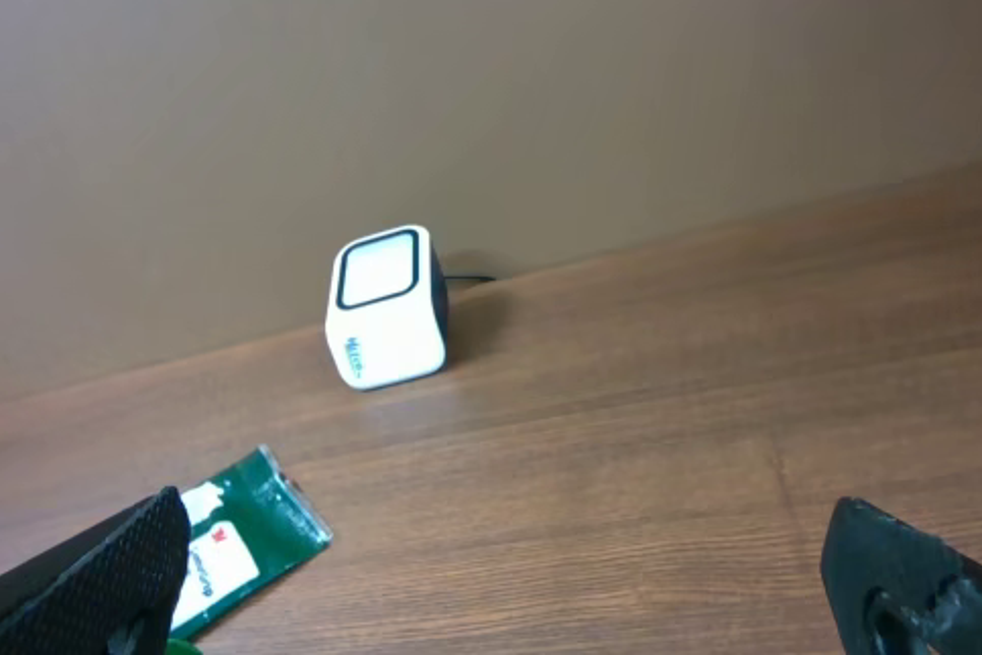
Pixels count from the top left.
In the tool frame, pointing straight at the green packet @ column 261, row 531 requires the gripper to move down.
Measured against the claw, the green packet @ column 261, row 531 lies left.
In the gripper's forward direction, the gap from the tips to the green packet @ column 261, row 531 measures 229 mm.
